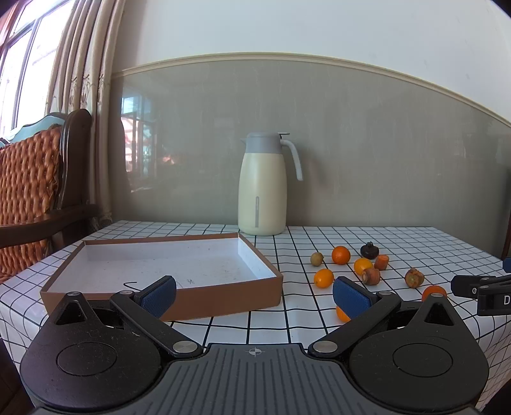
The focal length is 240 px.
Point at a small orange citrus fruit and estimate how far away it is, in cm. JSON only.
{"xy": [323, 277], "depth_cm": 36.7}
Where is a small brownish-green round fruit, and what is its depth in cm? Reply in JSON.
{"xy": [316, 258], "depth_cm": 45.0}
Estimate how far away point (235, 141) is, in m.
0.732
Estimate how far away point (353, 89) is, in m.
0.678
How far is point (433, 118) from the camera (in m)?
0.678
